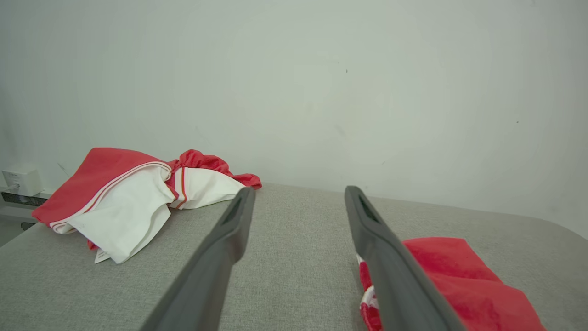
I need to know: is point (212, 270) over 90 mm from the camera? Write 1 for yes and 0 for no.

0

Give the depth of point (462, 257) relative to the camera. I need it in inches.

Point (462, 257) sits about 9.4 in away.

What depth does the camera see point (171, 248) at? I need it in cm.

About 25.1 cm.

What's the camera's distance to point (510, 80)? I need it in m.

The depth is 0.577 m.

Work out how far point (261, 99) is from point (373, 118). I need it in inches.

Just about 11.9 in.

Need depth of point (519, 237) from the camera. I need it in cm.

Looks like 37.4 cm.

